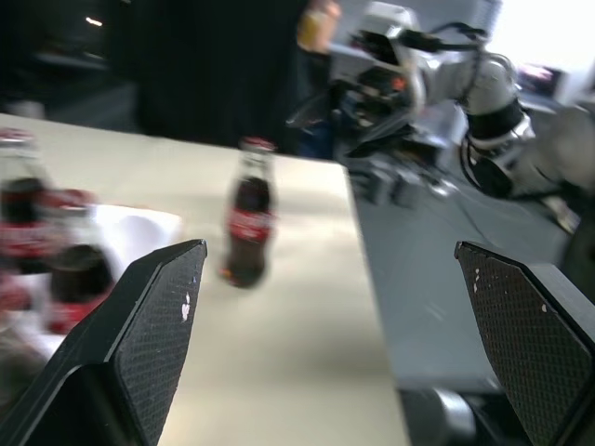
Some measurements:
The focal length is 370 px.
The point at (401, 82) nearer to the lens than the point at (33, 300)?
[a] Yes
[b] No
[b] No

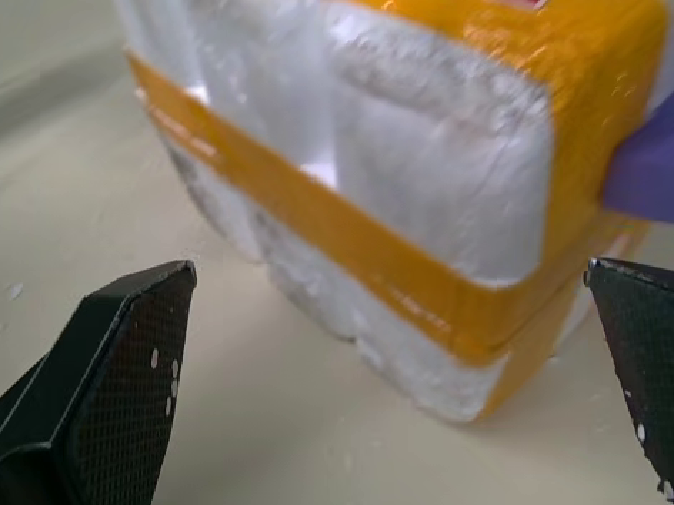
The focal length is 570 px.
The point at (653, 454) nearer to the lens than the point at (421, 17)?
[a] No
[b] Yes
[b] Yes

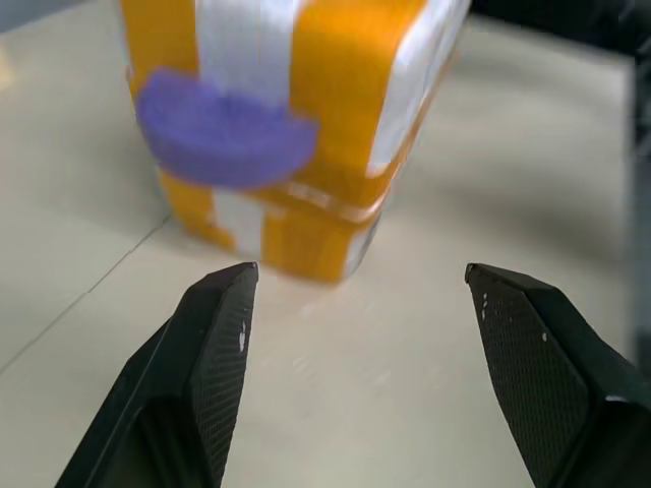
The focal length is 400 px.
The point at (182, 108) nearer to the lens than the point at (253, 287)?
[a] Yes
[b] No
[b] No

